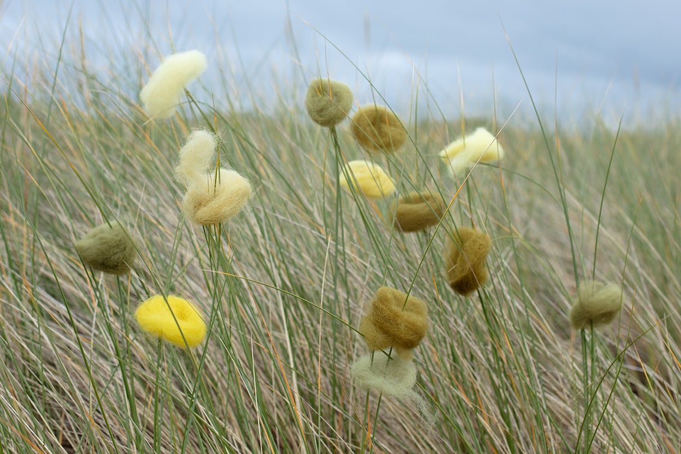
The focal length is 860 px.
(1) Hey, how wide's the olive green wool ball at (328, 101)? [cm]
Solution: 5.5
(2) Would you mind estimating how wide the felted wool ball at (378, 129) is? [cm]
Solution: 7.2
(3) Does the fluffy wool puff at (394, 321) surpass 10 cm in width? Answer yes or no.
Solution: no
(4) From this vantage point, how far off is the felted wool ball at (378, 129)? [cm]
Solution: 105.0
(5) Longest visible extent of the pale yellow wool ball at (217, 198)? [cm]
Solution: 7.1
(6) How far is the pale yellow wool ball at (217, 198) to the mustard yellow wool ball at (171, 324)? [cm]
Solution: 15.9
(7) What is the direct line distance between the fluffy wool puff at (394, 321) and the olive green wool ball at (328, 101)? [cm]
Solution: 27.2
